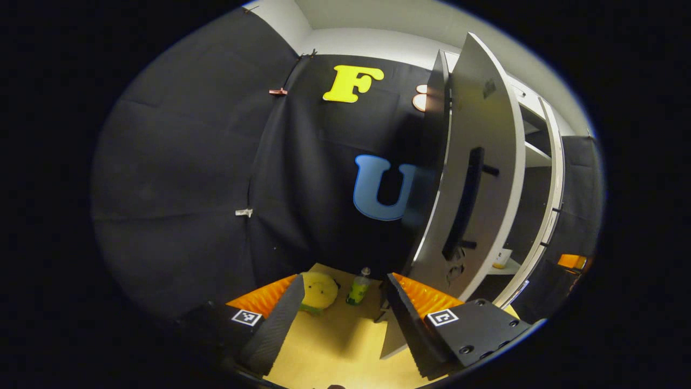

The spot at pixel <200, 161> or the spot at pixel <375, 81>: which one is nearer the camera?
spot at pixel <200, 161>
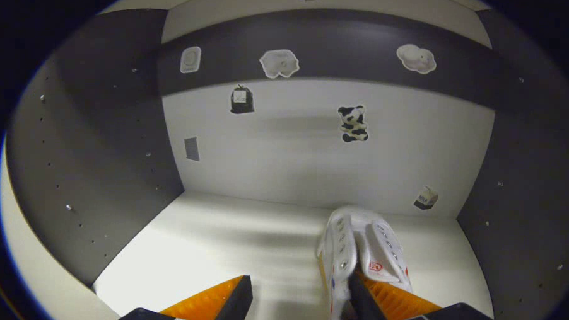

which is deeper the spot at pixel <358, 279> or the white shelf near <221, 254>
white shelf near <221, 254>
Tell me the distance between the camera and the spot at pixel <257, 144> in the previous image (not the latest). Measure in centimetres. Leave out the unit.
73.2
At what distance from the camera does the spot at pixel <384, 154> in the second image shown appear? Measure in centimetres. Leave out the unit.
23.3
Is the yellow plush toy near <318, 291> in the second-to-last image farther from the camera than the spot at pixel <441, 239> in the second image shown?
yep
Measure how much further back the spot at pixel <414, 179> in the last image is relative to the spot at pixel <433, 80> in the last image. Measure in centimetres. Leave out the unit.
5.8
